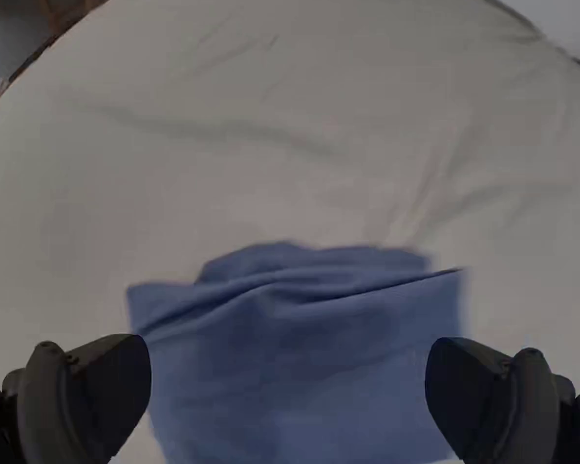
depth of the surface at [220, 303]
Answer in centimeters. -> 21.7 cm
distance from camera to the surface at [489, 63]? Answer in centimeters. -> 42.6 cm
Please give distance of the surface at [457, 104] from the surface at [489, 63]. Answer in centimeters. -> 26.0 cm
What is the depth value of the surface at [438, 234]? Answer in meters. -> 0.261 m
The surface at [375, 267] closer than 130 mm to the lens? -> No
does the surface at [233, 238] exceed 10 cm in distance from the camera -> Yes
